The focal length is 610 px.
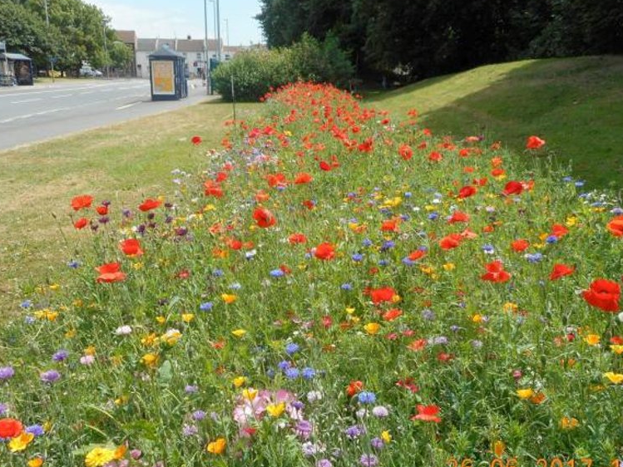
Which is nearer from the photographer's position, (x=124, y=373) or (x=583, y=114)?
(x=124, y=373)

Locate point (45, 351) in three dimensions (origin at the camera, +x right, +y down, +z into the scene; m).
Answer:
(-1.36, 0.60, 3.10)

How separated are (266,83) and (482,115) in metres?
18.0

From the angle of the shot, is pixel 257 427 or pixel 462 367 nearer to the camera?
pixel 257 427

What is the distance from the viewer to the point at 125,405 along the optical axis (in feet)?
7.32

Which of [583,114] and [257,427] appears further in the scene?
[583,114]

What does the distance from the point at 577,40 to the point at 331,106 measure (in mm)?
12604

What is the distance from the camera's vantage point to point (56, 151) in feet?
39.1

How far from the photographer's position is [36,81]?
2503 inches

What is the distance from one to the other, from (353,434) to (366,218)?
2516 millimetres

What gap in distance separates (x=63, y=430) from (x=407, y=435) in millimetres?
1208

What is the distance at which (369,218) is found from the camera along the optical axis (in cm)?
420

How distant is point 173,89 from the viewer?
3285cm

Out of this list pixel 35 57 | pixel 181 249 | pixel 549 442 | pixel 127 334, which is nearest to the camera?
pixel 549 442

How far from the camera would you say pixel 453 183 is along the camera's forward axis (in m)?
5.27

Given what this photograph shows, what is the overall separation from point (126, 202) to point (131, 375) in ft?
17.3

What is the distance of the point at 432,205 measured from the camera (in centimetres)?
438

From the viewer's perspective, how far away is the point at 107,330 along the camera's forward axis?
3.16 metres

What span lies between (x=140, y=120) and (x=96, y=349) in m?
17.3

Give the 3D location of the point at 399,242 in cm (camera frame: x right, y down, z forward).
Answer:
(53, 5, 367)

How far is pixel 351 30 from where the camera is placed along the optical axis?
3530 cm

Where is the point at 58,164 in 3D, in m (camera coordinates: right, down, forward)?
(-4.36, -1.20, 10.49)

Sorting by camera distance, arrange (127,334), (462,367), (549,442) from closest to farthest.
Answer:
(549,442), (462,367), (127,334)
